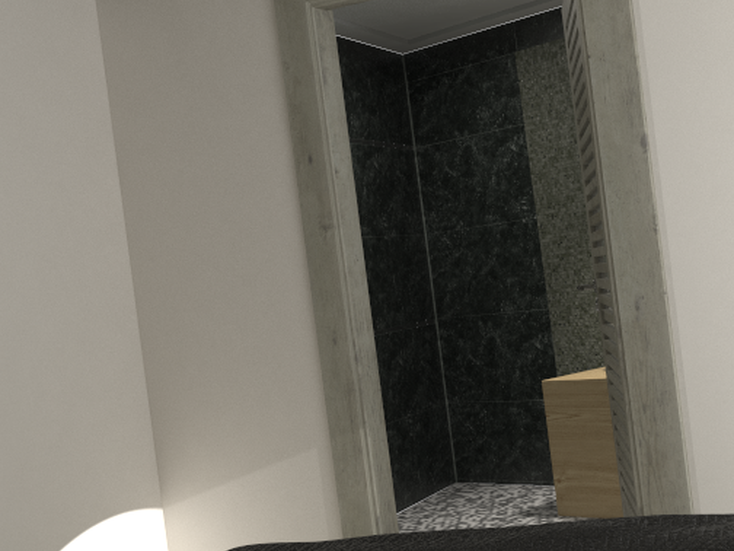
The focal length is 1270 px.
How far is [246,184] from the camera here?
17.4 ft

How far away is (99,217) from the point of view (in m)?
5.55

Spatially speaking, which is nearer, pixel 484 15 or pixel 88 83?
pixel 88 83

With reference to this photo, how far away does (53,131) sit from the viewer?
5.37m

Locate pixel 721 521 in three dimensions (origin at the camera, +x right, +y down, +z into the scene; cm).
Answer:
(71, 50, 252)

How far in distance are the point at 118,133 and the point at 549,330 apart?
2953 millimetres

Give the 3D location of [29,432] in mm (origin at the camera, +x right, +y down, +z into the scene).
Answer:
(-1193, 573, 5060)

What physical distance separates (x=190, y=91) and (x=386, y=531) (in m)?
1.93

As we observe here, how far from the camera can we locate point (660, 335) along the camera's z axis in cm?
427

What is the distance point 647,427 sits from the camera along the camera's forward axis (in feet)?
14.2

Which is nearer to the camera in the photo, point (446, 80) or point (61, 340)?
point (61, 340)

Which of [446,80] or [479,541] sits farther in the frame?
[446,80]

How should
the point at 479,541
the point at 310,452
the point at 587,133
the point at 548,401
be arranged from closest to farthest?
the point at 479,541
the point at 587,133
the point at 310,452
the point at 548,401

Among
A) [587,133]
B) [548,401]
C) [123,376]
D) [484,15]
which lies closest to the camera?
[587,133]

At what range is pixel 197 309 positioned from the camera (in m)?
5.50

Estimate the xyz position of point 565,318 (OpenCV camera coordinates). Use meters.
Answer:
(1.15, 0.25, 7.46)

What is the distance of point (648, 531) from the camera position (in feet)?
8.27

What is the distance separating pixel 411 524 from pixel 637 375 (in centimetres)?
313

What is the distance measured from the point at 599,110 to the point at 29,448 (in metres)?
2.42

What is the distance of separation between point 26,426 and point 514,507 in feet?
9.94

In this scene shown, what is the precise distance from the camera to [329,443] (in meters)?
5.15

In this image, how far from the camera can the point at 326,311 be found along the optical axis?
509cm

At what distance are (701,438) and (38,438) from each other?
245 cm
